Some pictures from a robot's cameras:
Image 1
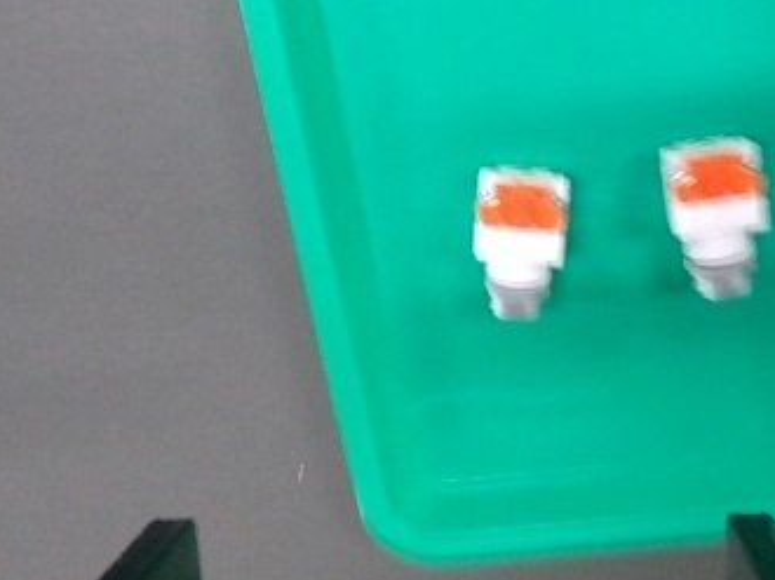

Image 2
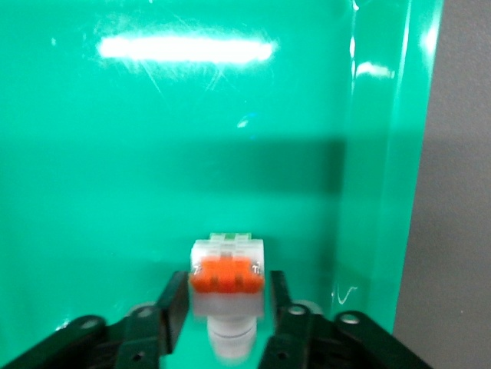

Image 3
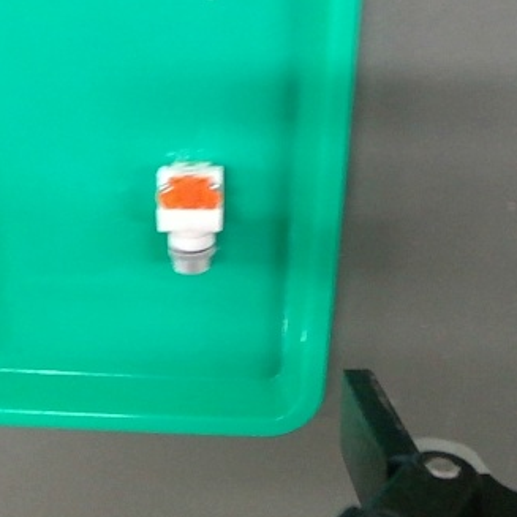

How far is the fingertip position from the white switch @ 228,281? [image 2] 2.6 centimetres.
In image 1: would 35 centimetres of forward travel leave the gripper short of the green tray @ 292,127 no
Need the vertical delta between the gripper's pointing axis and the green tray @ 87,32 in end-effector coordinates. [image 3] Just 13.1 centimetres up.
